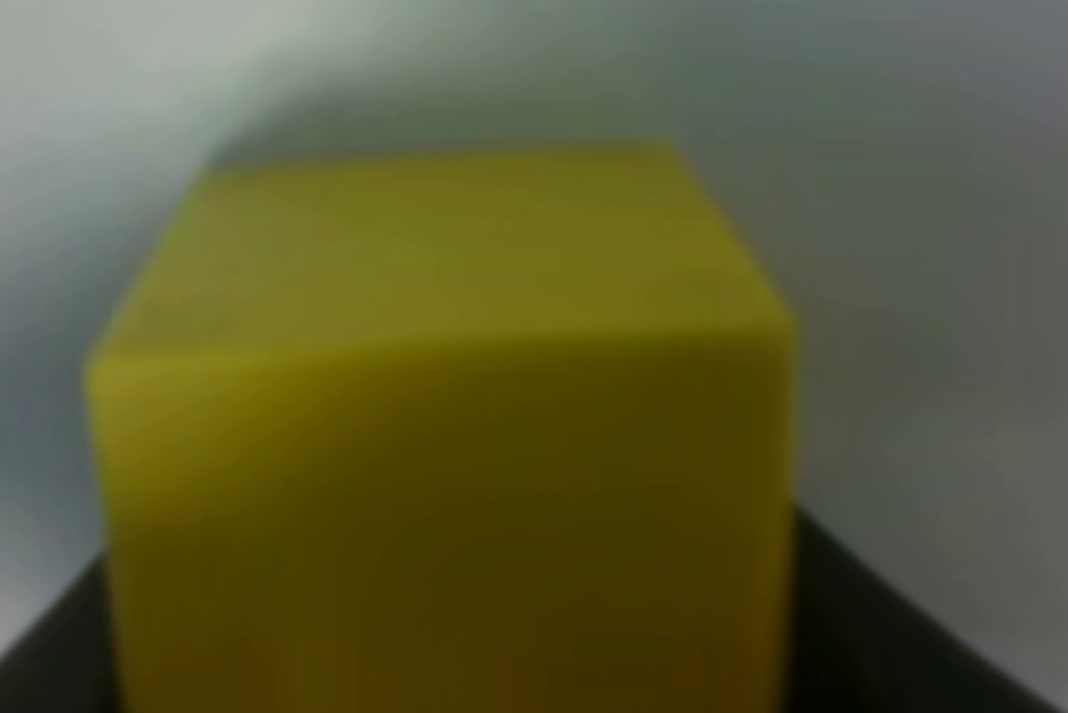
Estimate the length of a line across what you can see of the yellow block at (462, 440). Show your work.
True size ≈ 4.2 cm
Opposite edges: (95, 440), (792, 440)
Size in the image = 792 − 95 = 697 px
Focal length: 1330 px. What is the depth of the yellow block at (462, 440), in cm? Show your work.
Distance = focal length × true size / size in the image = 1330 × 4.2 / 697 = 8.0 cm
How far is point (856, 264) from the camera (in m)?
0.11
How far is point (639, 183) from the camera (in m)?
0.10
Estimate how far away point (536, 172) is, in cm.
10.7
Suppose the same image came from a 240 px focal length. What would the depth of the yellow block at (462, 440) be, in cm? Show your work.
Distance = focal length × true size / size in the image = 240 × 4.2 / 697 = 1.4 cm
